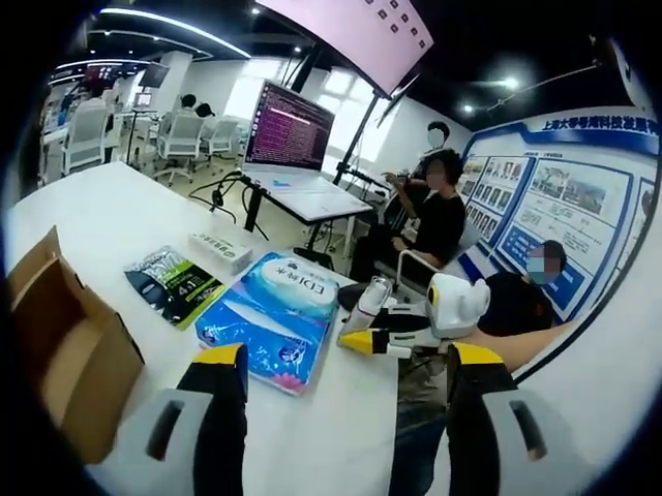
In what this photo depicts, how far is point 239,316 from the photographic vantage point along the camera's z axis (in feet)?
0.708

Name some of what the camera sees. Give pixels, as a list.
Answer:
- box (62, 341)

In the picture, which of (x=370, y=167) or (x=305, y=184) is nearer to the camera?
(x=305, y=184)

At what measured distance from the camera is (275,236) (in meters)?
2.019

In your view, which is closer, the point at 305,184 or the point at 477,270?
the point at 305,184

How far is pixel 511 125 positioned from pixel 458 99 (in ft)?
3.841

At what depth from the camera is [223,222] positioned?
460mm

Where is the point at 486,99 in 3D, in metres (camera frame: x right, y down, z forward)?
(2.181, -2.322, 2.176)

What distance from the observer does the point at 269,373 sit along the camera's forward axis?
18.6 centimetres

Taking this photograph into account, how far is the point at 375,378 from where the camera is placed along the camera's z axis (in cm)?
27.3

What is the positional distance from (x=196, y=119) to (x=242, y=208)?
1376 millimetres

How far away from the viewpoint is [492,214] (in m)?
2.026

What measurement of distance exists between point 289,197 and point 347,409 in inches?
16.02

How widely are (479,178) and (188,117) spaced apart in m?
4.003

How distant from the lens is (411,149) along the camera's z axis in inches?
146.58

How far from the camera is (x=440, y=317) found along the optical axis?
0.240 metres

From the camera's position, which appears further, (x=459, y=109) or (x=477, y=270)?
(x=459, y=109)

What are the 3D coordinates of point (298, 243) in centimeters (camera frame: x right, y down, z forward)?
(-43.7, -7.8, 206.3)
